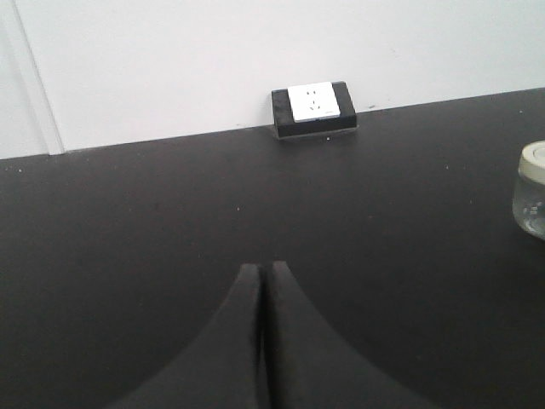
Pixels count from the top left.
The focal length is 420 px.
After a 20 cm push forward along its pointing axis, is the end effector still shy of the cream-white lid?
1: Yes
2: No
1

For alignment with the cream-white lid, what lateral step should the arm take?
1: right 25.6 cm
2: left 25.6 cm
1

